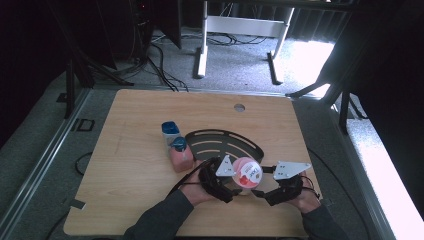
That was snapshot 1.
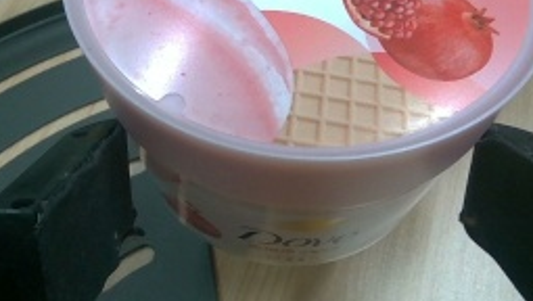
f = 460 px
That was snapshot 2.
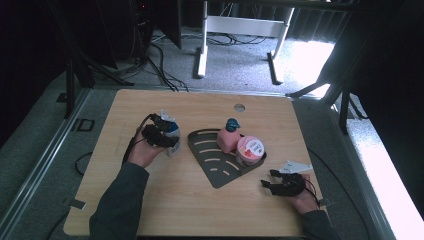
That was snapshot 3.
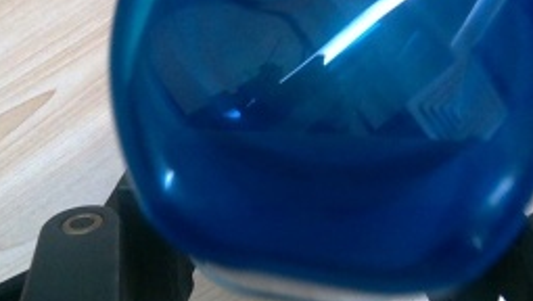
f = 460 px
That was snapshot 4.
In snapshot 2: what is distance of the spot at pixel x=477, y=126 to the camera 6.6 cm
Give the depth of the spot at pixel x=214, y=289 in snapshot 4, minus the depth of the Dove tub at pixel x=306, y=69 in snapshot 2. 11.6 cm
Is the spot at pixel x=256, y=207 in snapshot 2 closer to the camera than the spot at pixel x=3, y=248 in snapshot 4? yes
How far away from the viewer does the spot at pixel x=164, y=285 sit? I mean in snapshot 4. 8.0 cm
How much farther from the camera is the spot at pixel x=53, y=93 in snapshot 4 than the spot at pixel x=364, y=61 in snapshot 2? 14.6 cm
